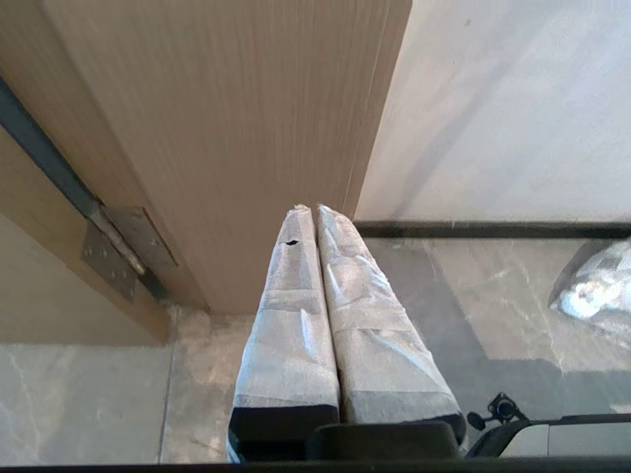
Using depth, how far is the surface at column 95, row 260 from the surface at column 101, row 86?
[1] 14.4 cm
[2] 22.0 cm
2
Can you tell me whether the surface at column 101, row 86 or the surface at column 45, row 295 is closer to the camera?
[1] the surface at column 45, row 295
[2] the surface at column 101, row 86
2
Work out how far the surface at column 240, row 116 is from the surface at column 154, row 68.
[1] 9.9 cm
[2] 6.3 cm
2
